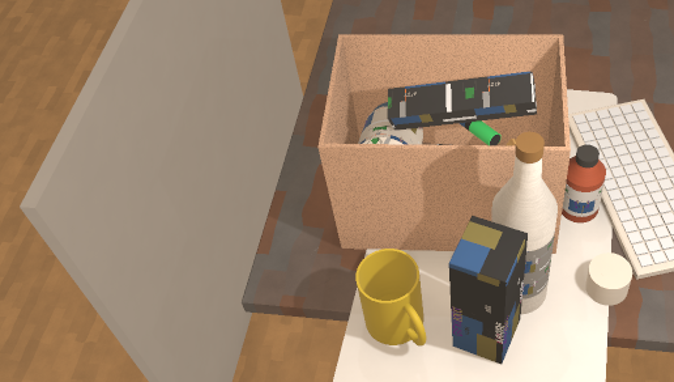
Checking: how far is the bottle at <584, 185> from the mug at <389, 284>? Answer in inches. Return JSON.
=> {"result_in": 11.5}
Checking: how far is point <610, 254> from the cylinder at <609, 279>? Answer in inches. Return JSON.
=> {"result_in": 1.5}
Checking: how far is the box at <463, 101> from point <510, 175>? Answer in inches. Return JSON.
=> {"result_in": 4.6}
Checking: how far is point <383, 215> from point <525, 251>? Answer in inches. Return JSON.
=> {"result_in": 8.9}
Checking: how far is point <289, 94> from point <341, 141>? Answer in inches. Return JSON.
=> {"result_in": 35.5}
